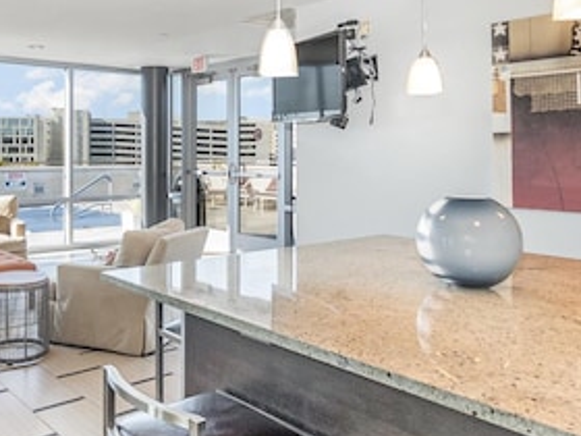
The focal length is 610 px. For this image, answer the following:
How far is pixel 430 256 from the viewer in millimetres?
1942

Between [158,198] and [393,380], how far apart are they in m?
7.15

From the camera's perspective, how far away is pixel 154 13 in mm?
5088

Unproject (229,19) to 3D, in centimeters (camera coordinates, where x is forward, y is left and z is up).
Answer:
(549, 58, 183)

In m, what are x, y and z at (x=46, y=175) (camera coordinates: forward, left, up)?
(7.70, 3.28, 0.57)

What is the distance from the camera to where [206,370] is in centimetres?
209

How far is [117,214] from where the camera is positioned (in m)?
8.54

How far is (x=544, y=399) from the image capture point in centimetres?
113

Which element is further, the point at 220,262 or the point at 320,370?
the point at 220,262

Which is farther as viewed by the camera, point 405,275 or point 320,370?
point 405,275

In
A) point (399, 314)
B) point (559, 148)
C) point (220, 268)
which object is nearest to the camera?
point (399, 314)

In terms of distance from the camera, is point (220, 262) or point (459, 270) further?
point (220, 262)

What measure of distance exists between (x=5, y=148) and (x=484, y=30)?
5.73m

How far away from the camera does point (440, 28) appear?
4.35 metres

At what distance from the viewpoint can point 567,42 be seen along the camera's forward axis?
3832 millimetres

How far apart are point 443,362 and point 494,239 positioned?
675 mm

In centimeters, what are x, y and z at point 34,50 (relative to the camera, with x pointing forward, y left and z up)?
(673, 306, 200)

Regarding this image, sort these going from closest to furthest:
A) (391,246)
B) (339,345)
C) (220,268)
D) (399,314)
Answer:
(339,345) < (399,314) < (220,268) < (391,246)

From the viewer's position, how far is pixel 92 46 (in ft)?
21.4

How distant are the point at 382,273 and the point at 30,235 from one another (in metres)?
6.79

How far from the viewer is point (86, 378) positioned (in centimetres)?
347

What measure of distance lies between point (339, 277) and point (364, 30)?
3.13 m

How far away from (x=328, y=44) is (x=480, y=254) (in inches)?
128
